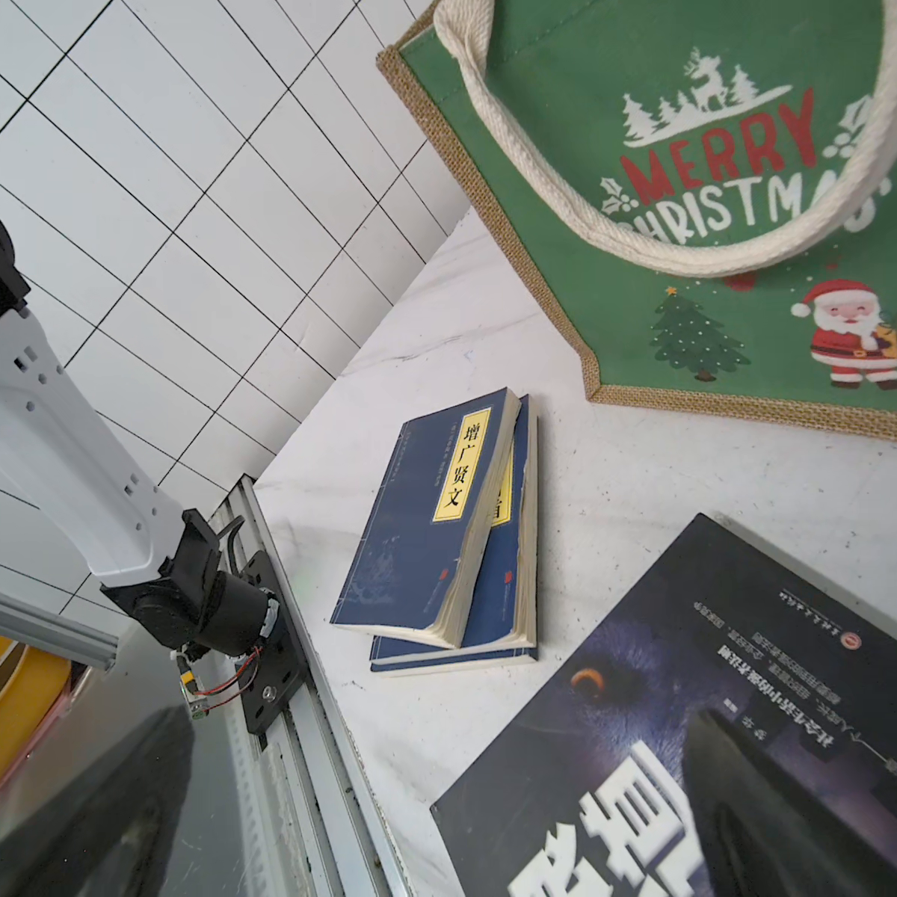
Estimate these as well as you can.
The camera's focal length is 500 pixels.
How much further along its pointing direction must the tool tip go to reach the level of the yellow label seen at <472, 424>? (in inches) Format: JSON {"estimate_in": 12.0}
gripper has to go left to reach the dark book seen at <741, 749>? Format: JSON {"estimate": false}
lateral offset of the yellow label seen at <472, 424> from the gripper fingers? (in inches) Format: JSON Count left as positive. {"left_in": -1.1}
